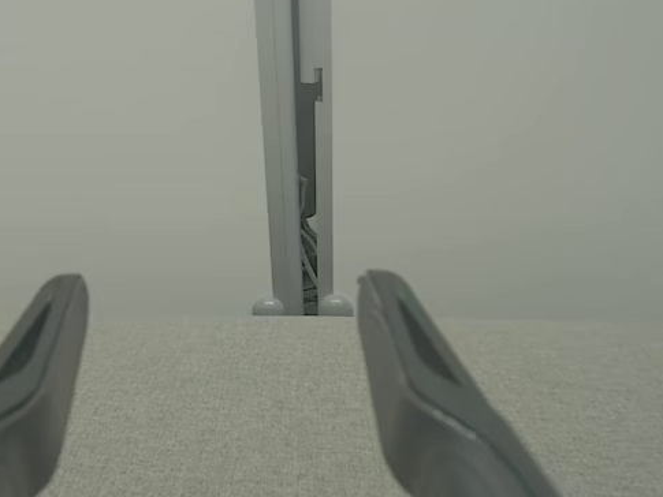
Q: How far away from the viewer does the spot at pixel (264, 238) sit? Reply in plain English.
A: The estimated depth of the spot at pixel (264, 238) from the camera is 74.4 cm.
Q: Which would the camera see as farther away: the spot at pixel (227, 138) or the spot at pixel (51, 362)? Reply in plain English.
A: Of the spot at pixel (227, 138) and the spot at pixel (51, 362), the more distant from the viewpoint is the spot at pixel (227, 138).
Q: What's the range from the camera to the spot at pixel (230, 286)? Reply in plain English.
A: The photo places the spot at pixel (230, 286) at a depth of 76.8 cm.
